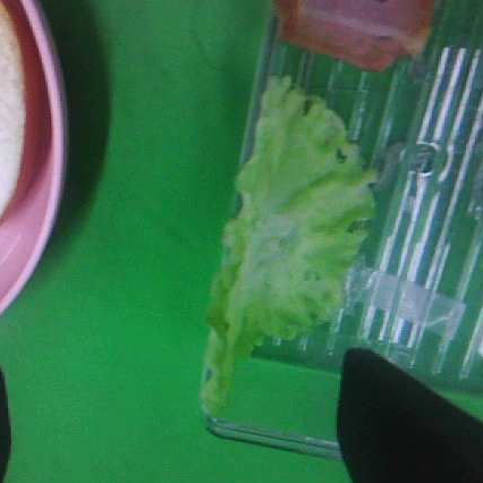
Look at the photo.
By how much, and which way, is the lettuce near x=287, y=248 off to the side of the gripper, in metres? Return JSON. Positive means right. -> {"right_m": 0.05}
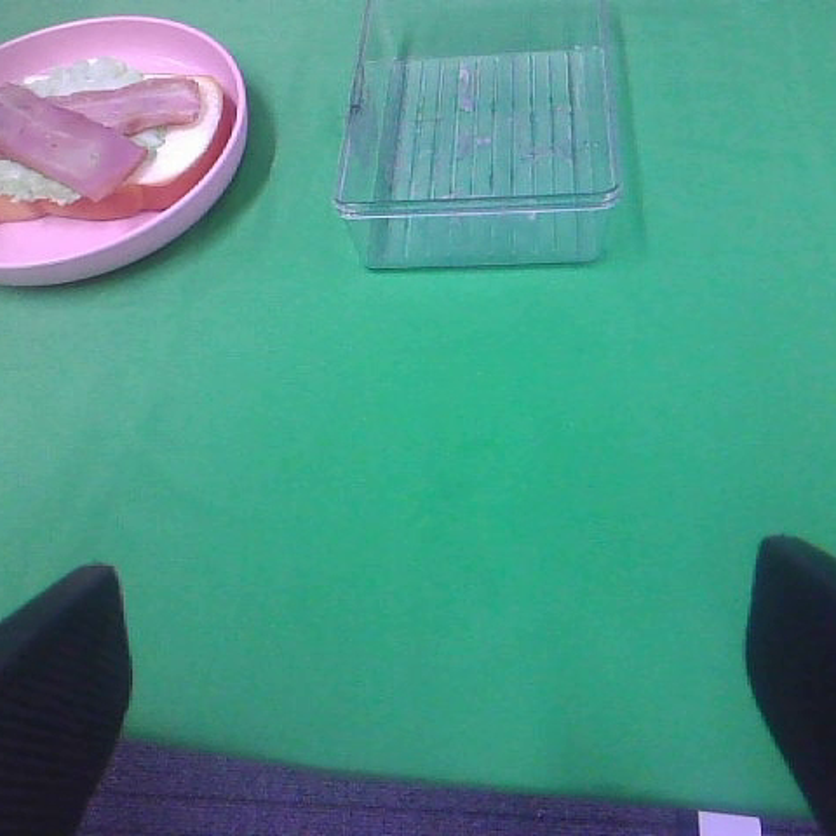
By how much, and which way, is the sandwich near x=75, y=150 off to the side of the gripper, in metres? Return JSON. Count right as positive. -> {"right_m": -0.18}
